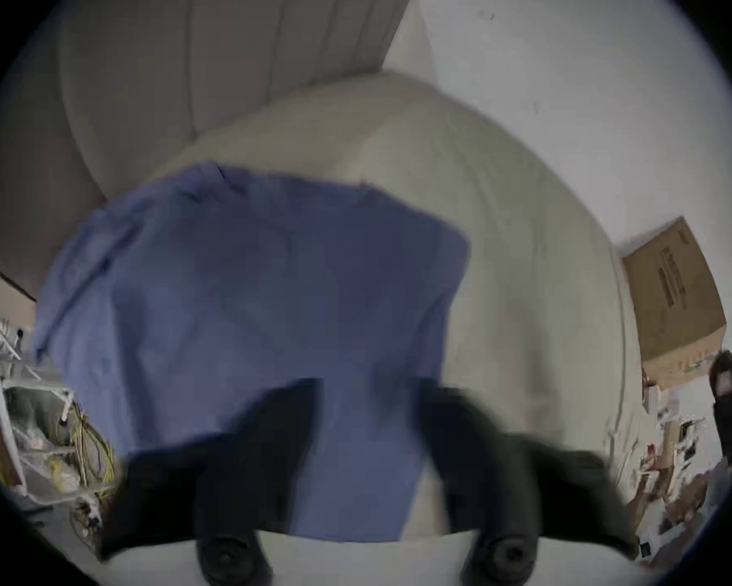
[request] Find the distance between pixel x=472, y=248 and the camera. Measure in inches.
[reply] It's roughly 10.9 inches from the lens.
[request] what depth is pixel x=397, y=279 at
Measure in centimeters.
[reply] Roughly 21.7 centimeters from the viewpoint.
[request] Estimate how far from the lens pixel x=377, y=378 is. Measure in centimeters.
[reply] About 18.3 centimeters.
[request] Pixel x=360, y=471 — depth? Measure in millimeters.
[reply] I'd estimate 150 millimeters.
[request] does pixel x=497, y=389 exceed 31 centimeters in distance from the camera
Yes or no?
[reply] no
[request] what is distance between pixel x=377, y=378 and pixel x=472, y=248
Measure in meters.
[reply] About 0.203 meters.
